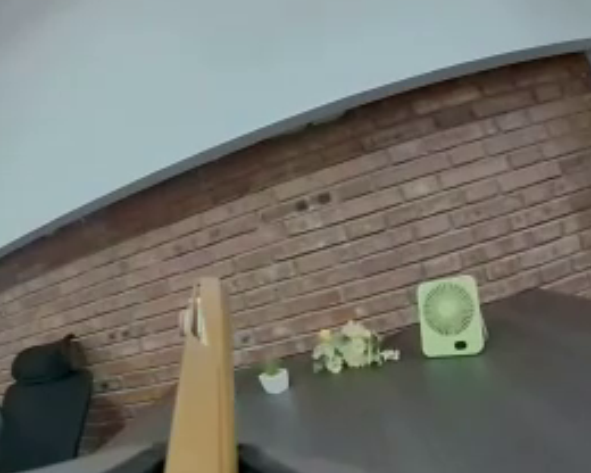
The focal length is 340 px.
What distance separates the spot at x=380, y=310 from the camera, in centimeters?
106 centimeters.
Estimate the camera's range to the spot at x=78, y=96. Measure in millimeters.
It's about 1033 millimeters away.
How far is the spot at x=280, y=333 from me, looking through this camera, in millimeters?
I'd say 1075 millimeters.
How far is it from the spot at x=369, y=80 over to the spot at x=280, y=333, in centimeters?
I'd say 79 centimeters.
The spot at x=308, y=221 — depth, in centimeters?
About 109 centimeters from the camera.
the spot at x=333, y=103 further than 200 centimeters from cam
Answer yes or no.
No
